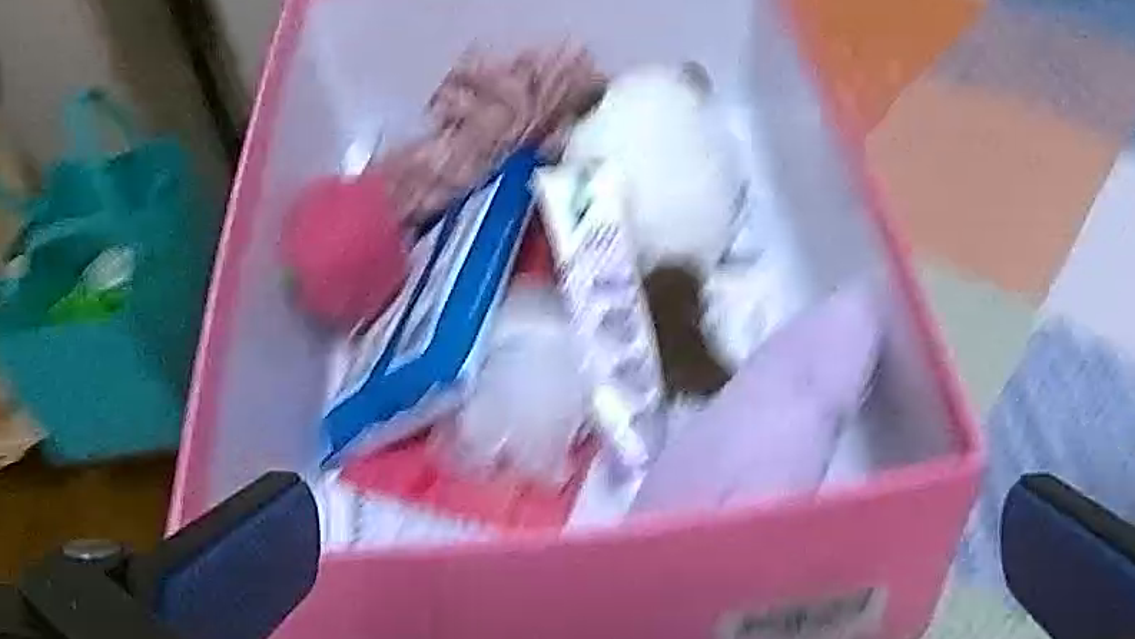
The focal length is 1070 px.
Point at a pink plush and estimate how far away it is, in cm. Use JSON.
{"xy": [338, 238], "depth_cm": 38.5}
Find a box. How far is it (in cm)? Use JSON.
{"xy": [673, 601], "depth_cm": 26.5}
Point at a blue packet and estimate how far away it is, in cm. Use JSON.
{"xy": [418, 354], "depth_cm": 34.8}
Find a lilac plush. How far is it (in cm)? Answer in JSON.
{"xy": [760, 439], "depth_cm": 29.7}
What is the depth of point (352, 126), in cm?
49.7
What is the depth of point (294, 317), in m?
0.378
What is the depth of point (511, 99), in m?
0.431
